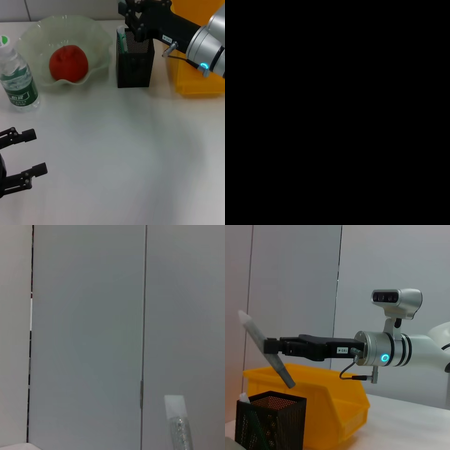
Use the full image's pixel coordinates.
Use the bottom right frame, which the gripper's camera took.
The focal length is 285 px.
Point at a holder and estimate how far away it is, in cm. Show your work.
Location: (271, 422)
Endpoints: (235, 419), (305, 422)
Apparent size = √((305 − 235)² + (422 − 419)²) = 70 px
Physical size ≈ 9.8 cm
Distance from the camera = focal length × physical size / apparent size = 285 × 9.8 / 70 = 39.9 cm
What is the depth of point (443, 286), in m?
0.921
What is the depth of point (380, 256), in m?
0.962
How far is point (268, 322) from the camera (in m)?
0.693
